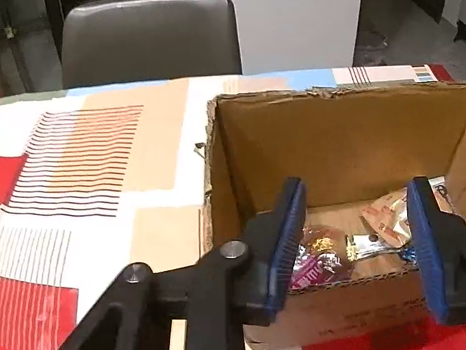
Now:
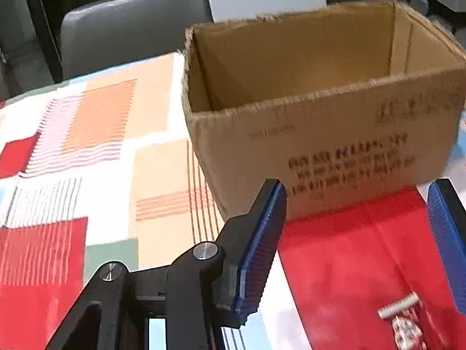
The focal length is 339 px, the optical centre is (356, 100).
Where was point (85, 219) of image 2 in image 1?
[74, 291]
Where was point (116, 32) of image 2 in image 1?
[125, 40]
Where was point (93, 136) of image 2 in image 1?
[86, 177]
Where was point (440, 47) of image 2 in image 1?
out of view
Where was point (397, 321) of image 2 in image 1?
out of view
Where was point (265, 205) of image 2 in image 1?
on the gripper
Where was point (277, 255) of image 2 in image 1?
out of view
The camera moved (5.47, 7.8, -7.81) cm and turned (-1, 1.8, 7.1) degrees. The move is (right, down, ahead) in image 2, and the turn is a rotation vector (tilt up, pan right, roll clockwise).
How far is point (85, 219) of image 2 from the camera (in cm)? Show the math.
Same point in image 1: (74, 291)
Lens distortion: too large to triangulate
Estimated depth ≈ 27.7 cm
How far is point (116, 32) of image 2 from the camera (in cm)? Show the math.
Same point in image 1: (125, 40)
Lens distortion: too large to triangulate
Estimated depth ≈ 57.0 cm
